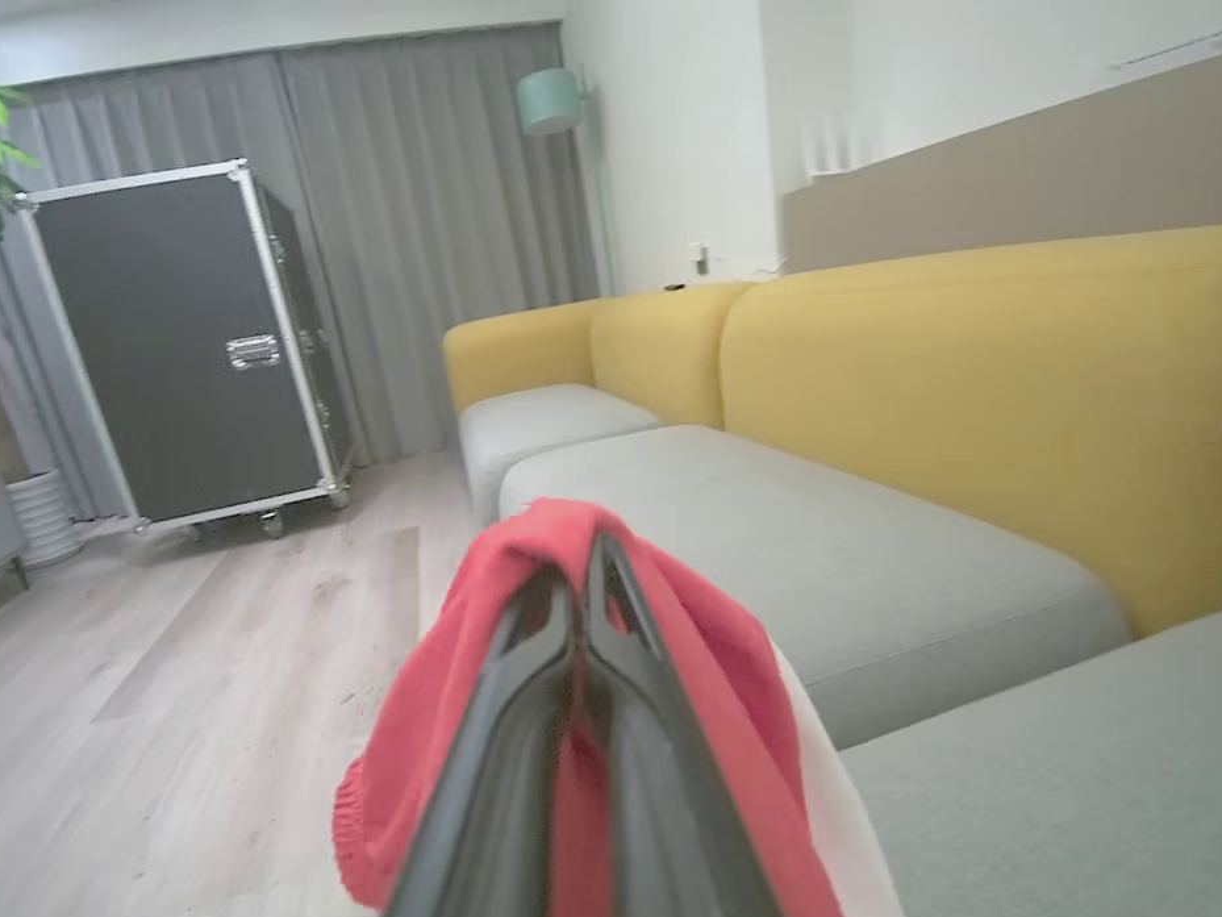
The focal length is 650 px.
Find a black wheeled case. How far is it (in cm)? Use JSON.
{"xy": [166, 355], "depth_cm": 215.6}
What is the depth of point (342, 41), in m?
2.96
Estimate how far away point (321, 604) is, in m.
1.77
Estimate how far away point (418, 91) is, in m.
3.12
